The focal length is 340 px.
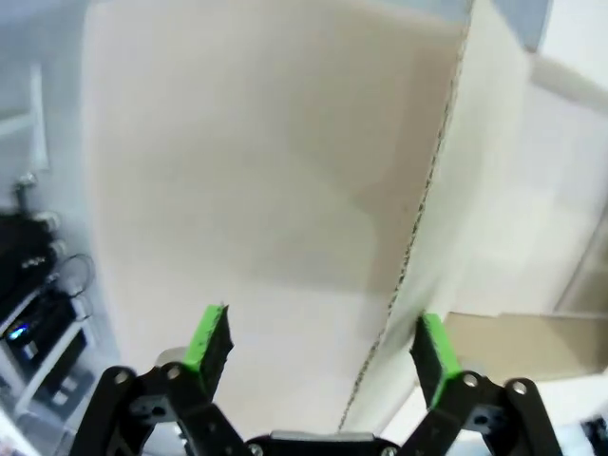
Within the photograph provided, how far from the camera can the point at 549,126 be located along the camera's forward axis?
0.25 m

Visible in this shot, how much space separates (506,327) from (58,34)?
558 mm

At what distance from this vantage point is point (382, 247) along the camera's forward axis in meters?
0.32

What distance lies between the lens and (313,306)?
350 millimetres

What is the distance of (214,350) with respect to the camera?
0.12 m

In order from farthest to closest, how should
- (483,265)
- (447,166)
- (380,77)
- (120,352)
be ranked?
(120,352), (483,265), (380,77), (447,166)

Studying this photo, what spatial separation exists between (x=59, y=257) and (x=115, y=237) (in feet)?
0.34

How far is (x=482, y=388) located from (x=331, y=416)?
410 millimetres

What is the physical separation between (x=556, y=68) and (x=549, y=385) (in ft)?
0.98

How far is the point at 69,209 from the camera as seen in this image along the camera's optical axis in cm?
31.8

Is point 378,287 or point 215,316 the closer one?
point 215,316

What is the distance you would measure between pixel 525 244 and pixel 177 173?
0.35m

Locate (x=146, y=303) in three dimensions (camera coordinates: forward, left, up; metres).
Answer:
(0.365, 0.183, -0.082)

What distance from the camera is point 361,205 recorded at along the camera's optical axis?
0.30 meters

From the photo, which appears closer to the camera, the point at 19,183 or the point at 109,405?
the point at 109,405

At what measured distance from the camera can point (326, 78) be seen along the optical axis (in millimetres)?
252

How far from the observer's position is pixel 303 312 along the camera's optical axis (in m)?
0.35

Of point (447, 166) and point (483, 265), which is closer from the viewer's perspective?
point (447, 166)

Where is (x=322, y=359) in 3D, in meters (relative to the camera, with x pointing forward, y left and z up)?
(0.387, -0.021, -0.149)

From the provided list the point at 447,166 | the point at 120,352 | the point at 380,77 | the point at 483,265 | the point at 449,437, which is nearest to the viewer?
the point at 449,437

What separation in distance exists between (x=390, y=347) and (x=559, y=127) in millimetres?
265

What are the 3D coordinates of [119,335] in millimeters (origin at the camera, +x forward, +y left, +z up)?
(396, 244, -136)

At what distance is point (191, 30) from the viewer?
23.8 cm
